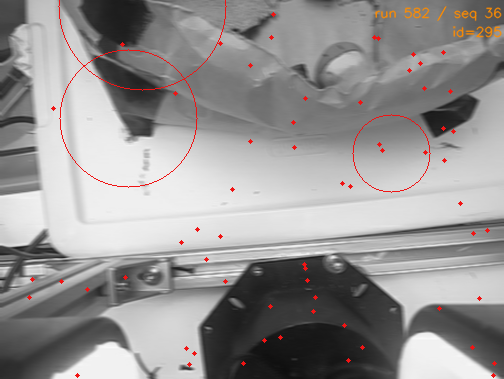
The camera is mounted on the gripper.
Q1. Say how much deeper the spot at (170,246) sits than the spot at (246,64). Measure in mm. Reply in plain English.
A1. 126 millimetres farther.

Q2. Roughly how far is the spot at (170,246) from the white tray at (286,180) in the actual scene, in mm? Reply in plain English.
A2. About 100 millimetres.

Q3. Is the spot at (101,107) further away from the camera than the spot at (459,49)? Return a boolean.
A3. true

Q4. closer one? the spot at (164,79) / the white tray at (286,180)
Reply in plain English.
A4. I'd say the spot at (164,79).

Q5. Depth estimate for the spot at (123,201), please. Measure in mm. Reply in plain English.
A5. Close to 276 millimetres.

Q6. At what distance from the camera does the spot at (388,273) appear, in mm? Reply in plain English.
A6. Approximately 268 millimetres.

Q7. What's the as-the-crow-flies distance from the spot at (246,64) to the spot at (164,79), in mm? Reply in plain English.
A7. It's about 46 millimetres.

